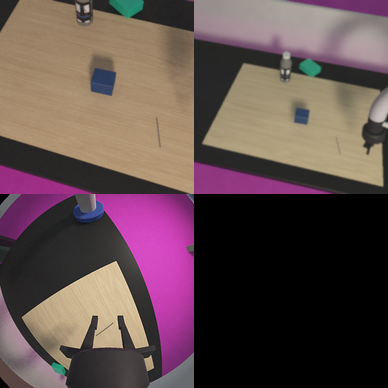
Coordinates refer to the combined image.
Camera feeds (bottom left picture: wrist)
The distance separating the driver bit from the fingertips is 136 millimeters.
